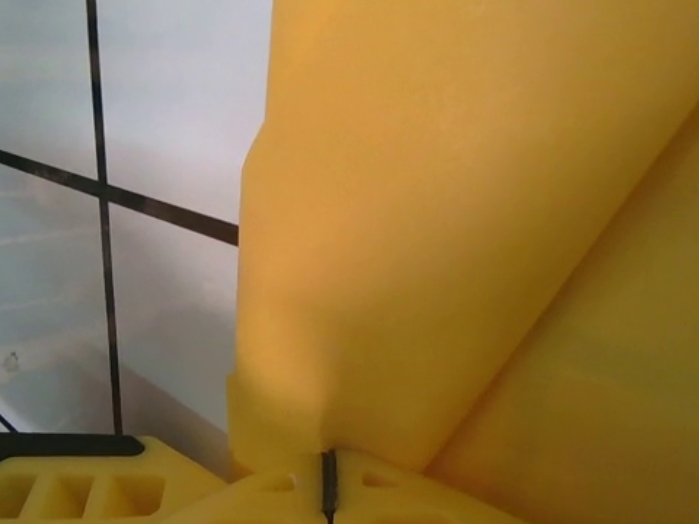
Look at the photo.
- If I'm looking through this camera, how far away is the point at (x=583, y=189)?
- Roughly 2.5 inches
- Distance of the point at (x=417, y=139) from the lens?
- Roughly 2.9 inches
- depth check: the point at (x=163, y=93) beyond the point at (x=347, y=237)? Answer yes or no.
- Yes
